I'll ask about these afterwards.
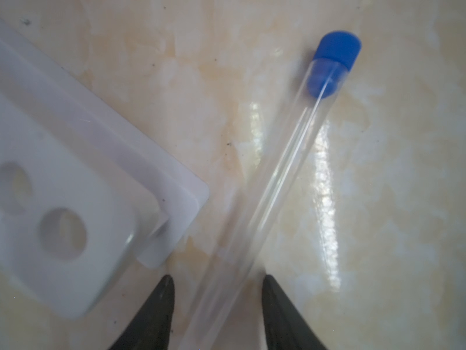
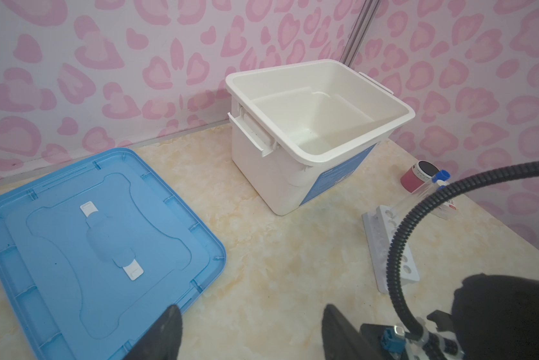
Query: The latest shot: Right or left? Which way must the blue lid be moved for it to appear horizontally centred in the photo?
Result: right
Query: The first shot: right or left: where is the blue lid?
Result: right
